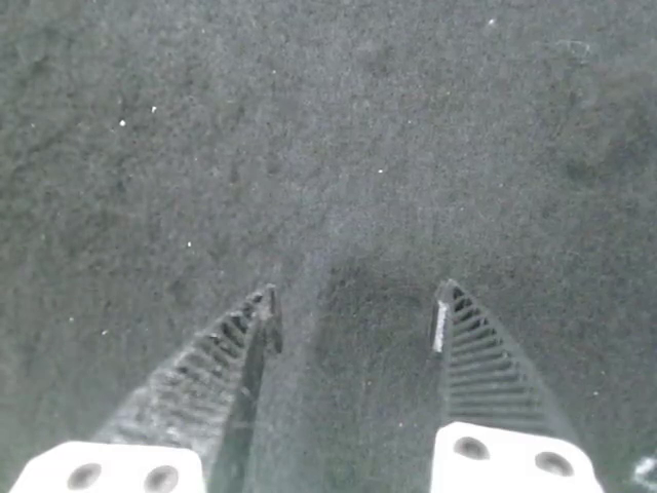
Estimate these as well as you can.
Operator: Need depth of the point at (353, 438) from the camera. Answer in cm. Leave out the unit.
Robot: 14.5
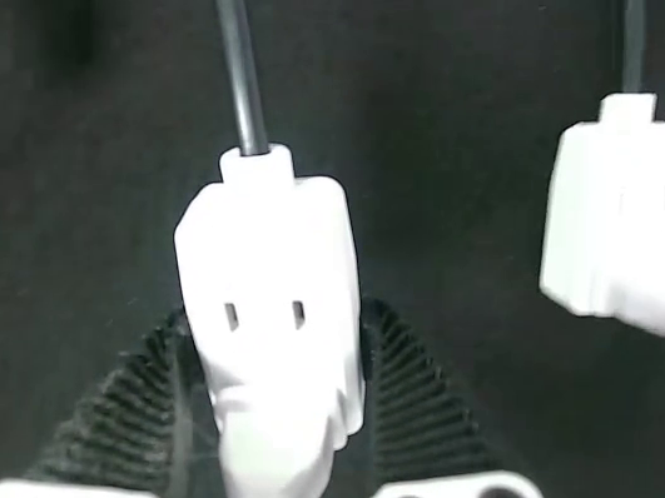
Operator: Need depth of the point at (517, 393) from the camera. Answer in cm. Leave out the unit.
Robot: 18.8
